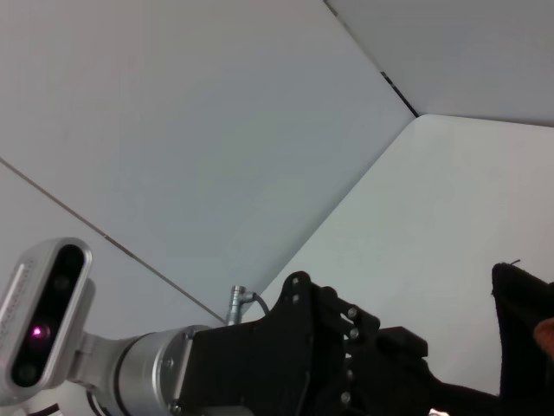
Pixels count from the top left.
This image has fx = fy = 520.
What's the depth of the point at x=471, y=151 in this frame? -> 654 mm
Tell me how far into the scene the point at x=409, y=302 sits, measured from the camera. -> 553 mm
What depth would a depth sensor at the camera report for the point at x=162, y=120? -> 683 mm
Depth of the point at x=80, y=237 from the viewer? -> 677 mm
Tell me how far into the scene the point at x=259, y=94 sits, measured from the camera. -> 729 mm
